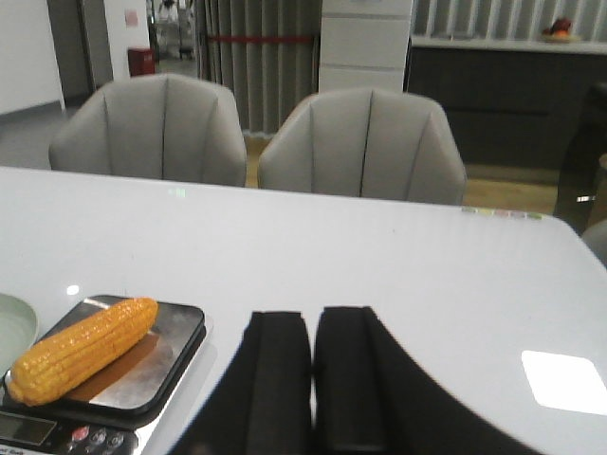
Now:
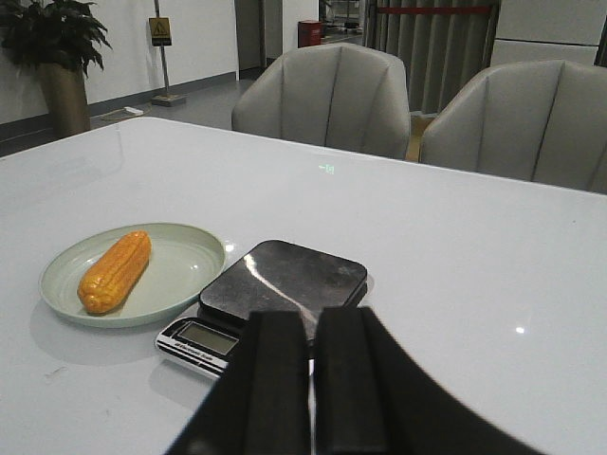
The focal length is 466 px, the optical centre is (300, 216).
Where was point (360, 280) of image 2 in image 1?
[197, 324]
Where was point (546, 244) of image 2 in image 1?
[373, 256]
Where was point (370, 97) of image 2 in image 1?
[203, 126]
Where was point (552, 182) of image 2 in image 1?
[376, 195]
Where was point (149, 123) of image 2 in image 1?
out of view
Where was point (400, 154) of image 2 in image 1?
[240, 181]
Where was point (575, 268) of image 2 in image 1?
[397, 276]
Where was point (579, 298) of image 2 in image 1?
[402, 304]
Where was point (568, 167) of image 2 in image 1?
[387, 181]
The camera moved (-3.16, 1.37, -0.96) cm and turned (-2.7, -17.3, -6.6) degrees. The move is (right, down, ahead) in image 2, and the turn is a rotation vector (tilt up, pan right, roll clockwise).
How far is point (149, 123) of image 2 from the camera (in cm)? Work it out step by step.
Match in image 1: out of view, so can't triangulate
Depth ≈ 114.8 cm
